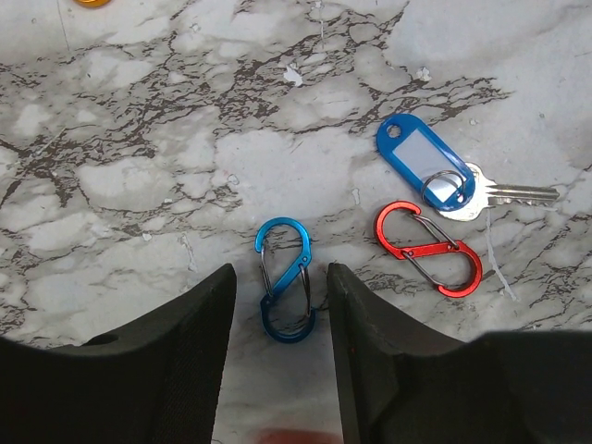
Q: With the least rotation, the arm should get the blue-tagged key at <432, 168> off the edge of the image. Should the camera yaw right or left?
[A] left [B] right
A: A
Q: If only the left half of the picture were kept, would the red clip at <410, 253> be cropped out?
[A] yes [B] no
A: A
Q: If a push sent the blue clip at <299, 265> sliding toward the blue-tagged key at <432, 168>, which direction would it head from the camera's viewpoint, right or left?
[A] left [B] right
A: B
Q: If you extend the line from the red clip at <410, 253> through the blue clip at <299, 265> beyond the blue clip at <299, 265>, does it keep heading left or right horizontally?
[A] left [B] right
A: A
